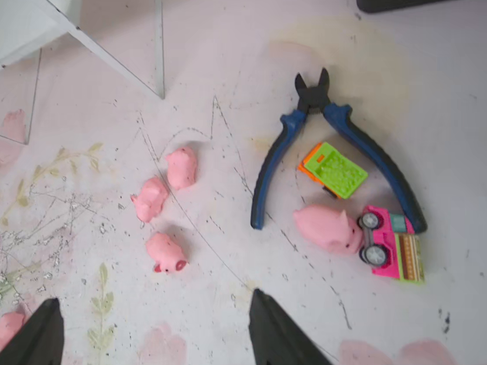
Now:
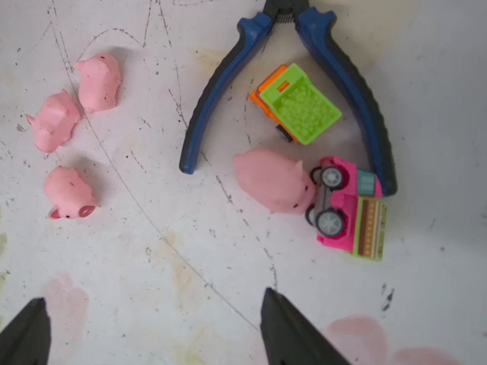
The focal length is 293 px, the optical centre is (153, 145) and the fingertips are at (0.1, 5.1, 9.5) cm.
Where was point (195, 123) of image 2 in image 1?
[258, 190]
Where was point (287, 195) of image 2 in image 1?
[338, 237]
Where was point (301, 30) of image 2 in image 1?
[328, 118]
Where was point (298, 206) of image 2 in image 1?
[349, 245]
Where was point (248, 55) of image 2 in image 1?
[292, 138]
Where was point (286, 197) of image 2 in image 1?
[338, 238]
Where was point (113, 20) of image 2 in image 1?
[186, 122]
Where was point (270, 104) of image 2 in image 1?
[313, 171]
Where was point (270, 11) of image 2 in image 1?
[302, 108]
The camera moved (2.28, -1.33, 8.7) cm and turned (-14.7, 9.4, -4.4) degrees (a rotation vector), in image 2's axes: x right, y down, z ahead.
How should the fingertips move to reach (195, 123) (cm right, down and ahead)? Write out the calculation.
Same point in image 1: (258, 190)
Lens distortion: small, but non-square pixels can throw off triangulation
Depth ≈ 19.8 cm
Right of the camera = (x − centre x) × depth ÷ focal length = (195 − 153) × 19.8 ÷ 293 = 2.8 cm
Down from the camera = (y − centre y) × depth ÷ focal length = (123 − 145) × 19.8 ÷ 293 = -1.5 cm
From the fingertips = (right, down, depth) − fingertips = (2.8, -1.5, 19.8) − (0.1, 5.1, 9.5) = (2.7, -6.6, 10.3) cm
Between the fingers? no
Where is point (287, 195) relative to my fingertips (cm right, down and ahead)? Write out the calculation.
Same point in image 1: (338, 237)
Lens distortion: small, but non-square pixels can throw off triangulation
Depth ≈ 16.7 cm
Right of the camera ≈ 7.6 cm
Down from the camera ≈ 2.6 cm
From the fingertips = (right, down, depth) − fingertips = (7.6, 2.6, 16.7) − (0.1, 5.1, 9.5) = (7.5, -2.5, 7.2) cm
Between the fingers? no
